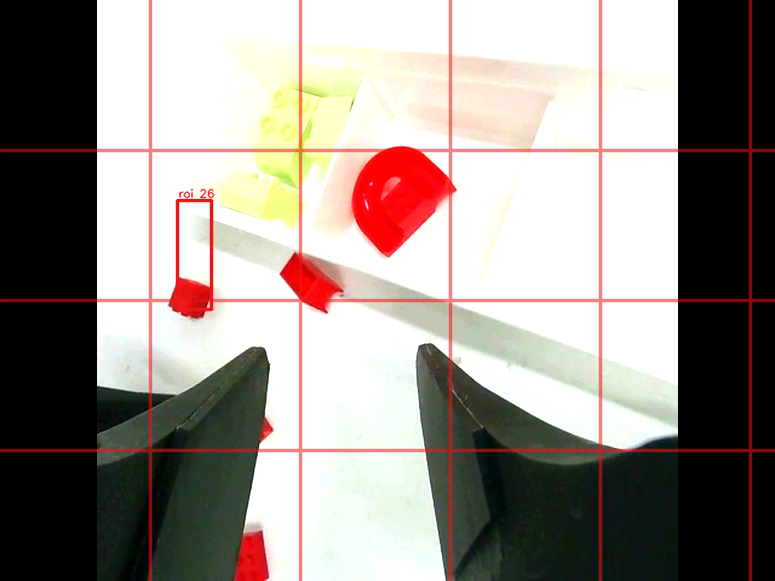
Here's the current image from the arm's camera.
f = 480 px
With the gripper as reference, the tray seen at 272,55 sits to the left.
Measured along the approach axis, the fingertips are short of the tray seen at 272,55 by 7 inches.
